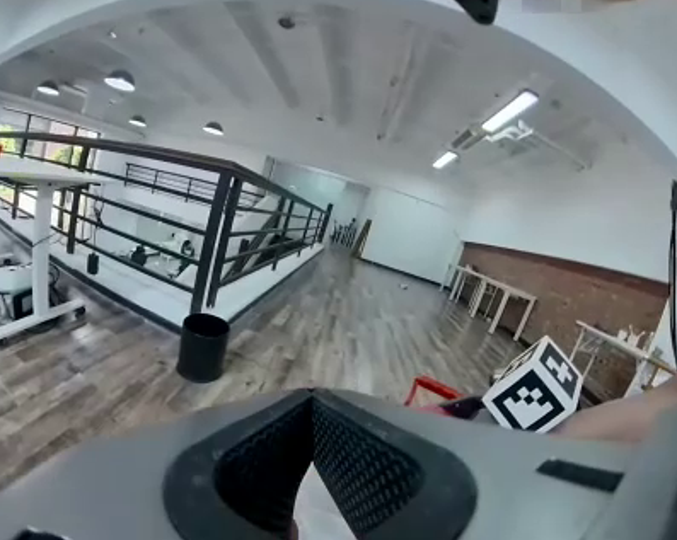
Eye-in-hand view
> The spot at [480, 322] is further than the spot at [173, 375] by how much?
Depth difference is 10.9 feet.
> Depth of the spot at [345, 135] from the viewer?
I'd estimate 18.3 feet.
> what is distance of the spot at [425, 225] to the camera
18.3 feet from the camera.
> What is the distance between the camera and the spot at [394, 389]?
The camera is 5.0 feet from the spot at [394, 389].
